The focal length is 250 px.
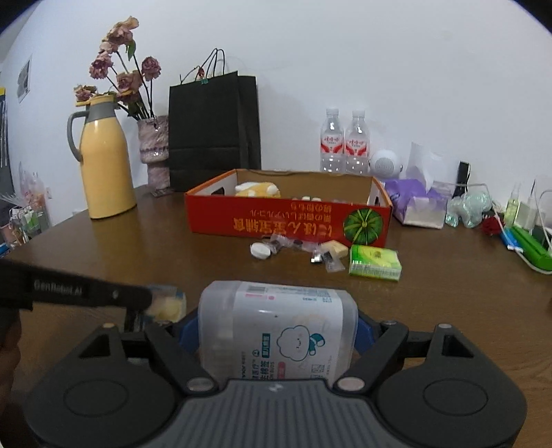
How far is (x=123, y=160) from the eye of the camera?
20.74 inches

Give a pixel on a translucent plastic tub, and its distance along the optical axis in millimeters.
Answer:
(277, 327), 101 millimeters

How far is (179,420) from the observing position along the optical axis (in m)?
0.042

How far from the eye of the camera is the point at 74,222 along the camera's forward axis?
531 millimetres

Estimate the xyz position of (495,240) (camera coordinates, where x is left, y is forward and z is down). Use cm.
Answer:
(-46.4, 39.7, -2.0)

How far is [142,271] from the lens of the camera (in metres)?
0.321

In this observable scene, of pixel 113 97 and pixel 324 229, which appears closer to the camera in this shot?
pixel 324 229

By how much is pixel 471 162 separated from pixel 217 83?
695 millimetres

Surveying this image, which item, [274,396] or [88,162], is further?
[88,162]

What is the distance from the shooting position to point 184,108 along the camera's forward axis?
59.9cm

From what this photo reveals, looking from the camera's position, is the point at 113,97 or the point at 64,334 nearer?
the point at 64,334

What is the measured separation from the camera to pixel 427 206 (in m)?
0.423

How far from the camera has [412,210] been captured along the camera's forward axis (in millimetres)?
432

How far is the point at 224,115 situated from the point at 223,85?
8.2 cm

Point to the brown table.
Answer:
(138, 254)

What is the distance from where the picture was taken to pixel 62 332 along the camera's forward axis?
0.672 feet

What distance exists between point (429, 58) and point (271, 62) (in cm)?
42.9

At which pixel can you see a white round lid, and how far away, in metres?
(260, 250), 0.347 metres

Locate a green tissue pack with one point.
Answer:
(375,262)

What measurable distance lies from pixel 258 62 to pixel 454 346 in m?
0.765

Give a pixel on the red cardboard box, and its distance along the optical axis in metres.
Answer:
(288, 220), 0.378 metres

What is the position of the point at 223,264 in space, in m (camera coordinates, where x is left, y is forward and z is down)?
(0.072, 0.339, 0.019)
